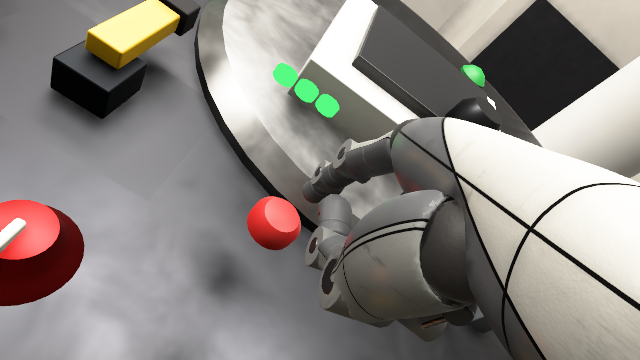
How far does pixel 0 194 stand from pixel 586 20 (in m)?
1.936

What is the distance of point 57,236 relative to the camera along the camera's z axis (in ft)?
0.692

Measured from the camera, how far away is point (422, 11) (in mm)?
3137

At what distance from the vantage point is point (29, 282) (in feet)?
0.680

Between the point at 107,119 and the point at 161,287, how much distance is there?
14.5 cm

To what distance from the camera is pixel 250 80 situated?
0.379 meters

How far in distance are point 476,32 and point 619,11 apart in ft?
1.709

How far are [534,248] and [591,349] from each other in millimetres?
16

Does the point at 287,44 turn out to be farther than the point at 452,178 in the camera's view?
Yes

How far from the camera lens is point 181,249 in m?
0.276

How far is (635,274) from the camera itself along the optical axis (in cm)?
5.0

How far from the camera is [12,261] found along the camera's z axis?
0.195m

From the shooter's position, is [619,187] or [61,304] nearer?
[619,187]

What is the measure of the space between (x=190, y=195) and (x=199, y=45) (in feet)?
0.592

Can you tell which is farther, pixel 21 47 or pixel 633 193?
pixel 21 47

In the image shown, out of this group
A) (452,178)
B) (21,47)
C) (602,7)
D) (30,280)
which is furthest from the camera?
(602,7)

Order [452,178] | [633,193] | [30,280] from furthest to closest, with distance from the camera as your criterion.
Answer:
[30,280] > [452,178] > [633,193]

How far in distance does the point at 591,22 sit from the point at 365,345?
70.51 inches

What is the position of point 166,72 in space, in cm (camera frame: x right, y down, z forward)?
(-14.9, -10.5, 36.6)

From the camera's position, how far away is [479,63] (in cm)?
172.0

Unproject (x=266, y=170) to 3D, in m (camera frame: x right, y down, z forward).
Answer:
(-0.049, -0.009, 0.345)

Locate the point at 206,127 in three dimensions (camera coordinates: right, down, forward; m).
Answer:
(-0.107, -0.049, 0.355)

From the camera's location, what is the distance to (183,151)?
0.325 metres
